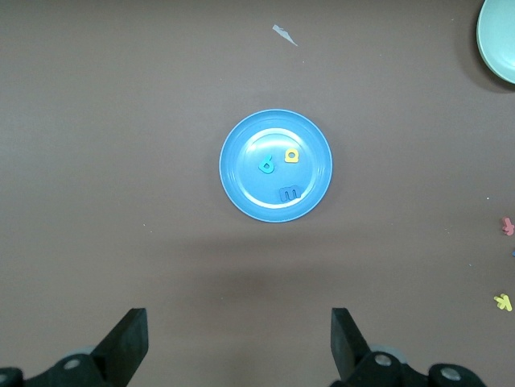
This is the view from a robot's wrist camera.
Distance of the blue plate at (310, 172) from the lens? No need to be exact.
57 centimetres

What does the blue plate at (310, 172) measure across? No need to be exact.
20 centimetres

